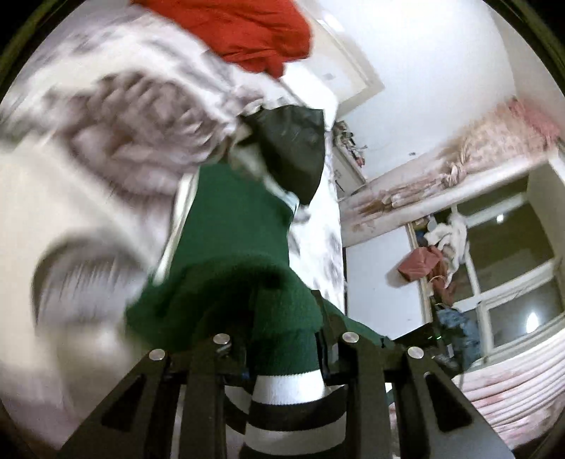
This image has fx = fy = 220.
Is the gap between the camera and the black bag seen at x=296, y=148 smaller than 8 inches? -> no
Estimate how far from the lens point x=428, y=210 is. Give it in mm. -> 1335 millimeters
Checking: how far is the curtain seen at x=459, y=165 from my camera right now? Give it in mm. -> 1080 millimeters
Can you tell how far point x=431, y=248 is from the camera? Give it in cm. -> 140.1 centimeters
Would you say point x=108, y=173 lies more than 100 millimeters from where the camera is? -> yes
